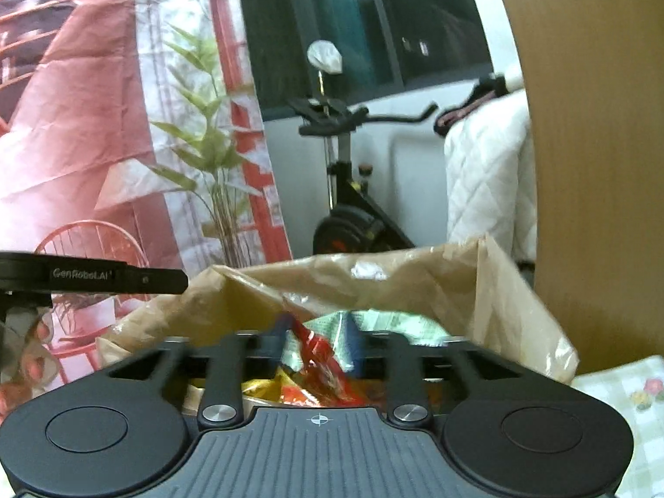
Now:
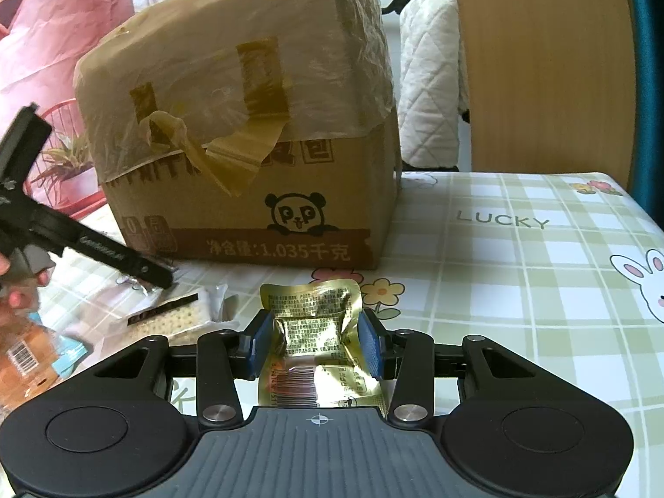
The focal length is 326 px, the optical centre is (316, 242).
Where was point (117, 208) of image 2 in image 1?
hidden
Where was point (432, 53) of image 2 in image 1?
[488, 206]
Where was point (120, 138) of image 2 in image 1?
hidden
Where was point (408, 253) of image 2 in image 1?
out of view
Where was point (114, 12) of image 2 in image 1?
[125, 120]
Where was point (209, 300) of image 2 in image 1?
out of view
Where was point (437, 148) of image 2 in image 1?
hidden
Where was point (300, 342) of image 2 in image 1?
out of view
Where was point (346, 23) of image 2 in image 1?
hidden
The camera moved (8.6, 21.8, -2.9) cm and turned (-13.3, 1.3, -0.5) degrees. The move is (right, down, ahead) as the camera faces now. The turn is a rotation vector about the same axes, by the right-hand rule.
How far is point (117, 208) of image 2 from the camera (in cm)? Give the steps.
Same point in image 1: hidden, so can't triangulate
Estimated depth ≈ 31.3 cm
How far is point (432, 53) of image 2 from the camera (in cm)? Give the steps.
Same point in image 1: (488, 206)
Lens distortion: too large to triangulate
Estimated depth ≈ 61.2 cm
